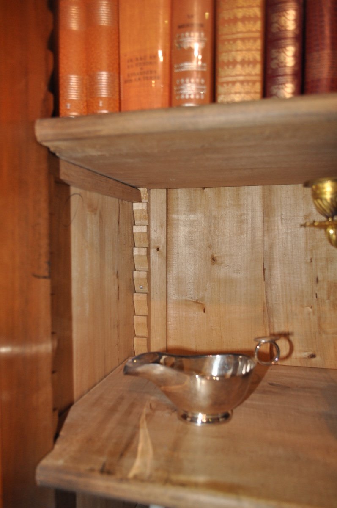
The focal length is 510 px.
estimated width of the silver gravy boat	8.1 centimetres
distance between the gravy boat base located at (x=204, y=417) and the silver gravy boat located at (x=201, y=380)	5.9 centimetres
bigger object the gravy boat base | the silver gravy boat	The silver gravy boat
